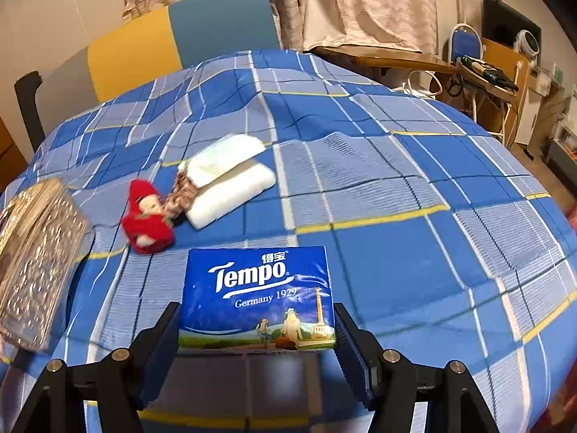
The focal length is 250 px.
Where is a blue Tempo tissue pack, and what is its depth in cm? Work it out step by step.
Pixel: (257, 299)
Edges: (182, 299), (332, 297)
Size in the image = sqrt((332 - 182)^2 + (299 - 297)^2) = 150 px
Real size ≈ 7.0 cm
Distance from the camera = focal length * real size / size in the image = 250 * 7.0 / 150 = 11.7 cm
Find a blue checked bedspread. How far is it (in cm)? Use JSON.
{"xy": [397, 183], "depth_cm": 22.6}
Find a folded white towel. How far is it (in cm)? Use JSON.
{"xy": [233, 195], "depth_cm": 24.1}
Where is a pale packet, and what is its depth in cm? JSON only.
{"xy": [223, 155], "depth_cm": 23.7}
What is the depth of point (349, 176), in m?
0.245
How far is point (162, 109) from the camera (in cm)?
55.8
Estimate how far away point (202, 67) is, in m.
0.572
